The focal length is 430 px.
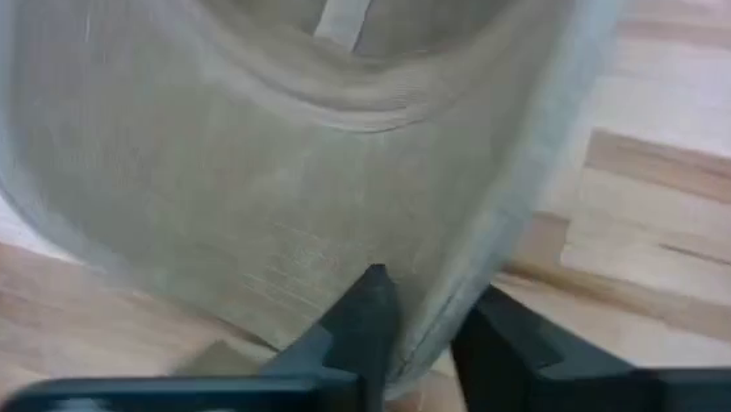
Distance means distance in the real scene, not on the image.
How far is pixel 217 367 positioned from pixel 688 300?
0.156 m

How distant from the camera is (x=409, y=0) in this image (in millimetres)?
138

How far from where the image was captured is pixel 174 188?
151 mm

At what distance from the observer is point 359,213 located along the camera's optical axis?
0.138 meters

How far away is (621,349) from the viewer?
0.414ft

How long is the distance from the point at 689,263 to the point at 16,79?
230 millimetres

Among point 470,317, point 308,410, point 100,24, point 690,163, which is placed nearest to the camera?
point 308,410

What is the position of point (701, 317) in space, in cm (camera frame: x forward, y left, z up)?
(12.4, -10.2, -3.4)

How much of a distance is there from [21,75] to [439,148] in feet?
0.479

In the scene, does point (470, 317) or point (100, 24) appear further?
point (100, 24)

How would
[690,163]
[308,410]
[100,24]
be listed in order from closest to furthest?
[308,410] → [690,163] → [100,24]

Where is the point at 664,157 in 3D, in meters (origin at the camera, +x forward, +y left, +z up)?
(0.126, -0.091, 0.015)

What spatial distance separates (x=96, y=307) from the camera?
0.163 metres

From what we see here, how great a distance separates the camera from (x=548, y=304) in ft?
0.429

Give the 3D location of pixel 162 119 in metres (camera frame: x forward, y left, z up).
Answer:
(0.150, 0.069, 0.030)

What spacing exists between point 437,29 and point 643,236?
9.1 cm

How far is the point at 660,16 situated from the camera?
126 millimetres

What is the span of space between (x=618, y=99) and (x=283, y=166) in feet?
0.354

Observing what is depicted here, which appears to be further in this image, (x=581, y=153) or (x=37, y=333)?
(x=37, y=333)

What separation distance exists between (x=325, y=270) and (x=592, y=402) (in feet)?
0.344

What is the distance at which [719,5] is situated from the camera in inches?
4.86

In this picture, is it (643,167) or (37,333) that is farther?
(37,333)

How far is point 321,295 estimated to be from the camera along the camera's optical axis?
0.463 ft
